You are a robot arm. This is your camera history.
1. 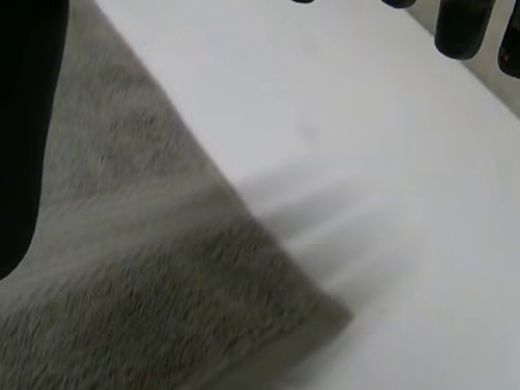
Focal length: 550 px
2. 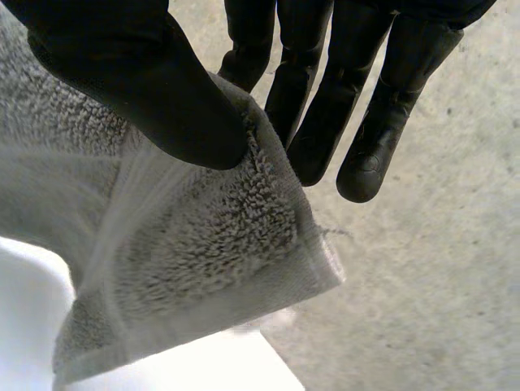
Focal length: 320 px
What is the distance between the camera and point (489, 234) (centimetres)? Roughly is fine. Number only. 58
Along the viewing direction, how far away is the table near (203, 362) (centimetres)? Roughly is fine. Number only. 54
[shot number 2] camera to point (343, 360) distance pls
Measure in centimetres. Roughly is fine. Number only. 67
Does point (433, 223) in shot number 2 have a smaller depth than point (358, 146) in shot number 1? No
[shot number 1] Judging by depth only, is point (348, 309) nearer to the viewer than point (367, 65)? Yes
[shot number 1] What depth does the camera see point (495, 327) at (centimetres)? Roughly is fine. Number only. 31
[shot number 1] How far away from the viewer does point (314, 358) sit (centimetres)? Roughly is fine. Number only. 23
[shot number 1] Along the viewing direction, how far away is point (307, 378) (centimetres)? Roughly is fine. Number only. 22
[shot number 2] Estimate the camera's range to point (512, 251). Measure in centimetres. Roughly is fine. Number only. 56
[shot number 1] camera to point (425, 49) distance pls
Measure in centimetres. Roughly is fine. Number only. 58
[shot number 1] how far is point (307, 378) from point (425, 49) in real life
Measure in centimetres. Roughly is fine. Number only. 45
